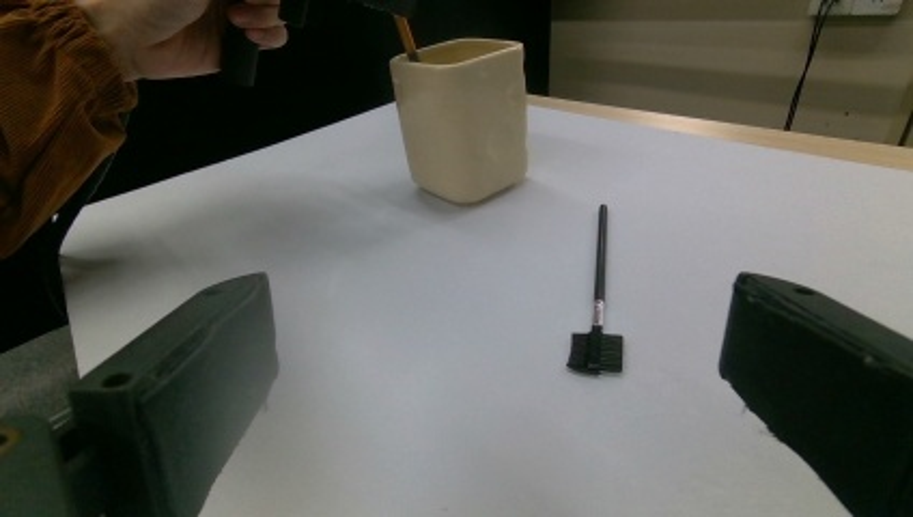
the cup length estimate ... 140 mm.
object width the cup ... 98 mm.
